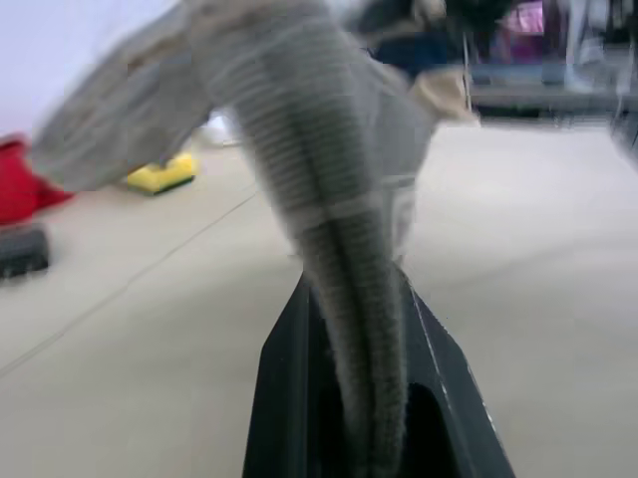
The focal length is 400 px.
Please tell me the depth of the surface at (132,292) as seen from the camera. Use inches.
Approximately 11.7 in.

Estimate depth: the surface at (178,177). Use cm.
Approximately 49.6 cm.

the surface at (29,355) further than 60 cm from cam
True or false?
False.

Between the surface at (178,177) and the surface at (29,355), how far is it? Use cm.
Approximately 29.8 cm.

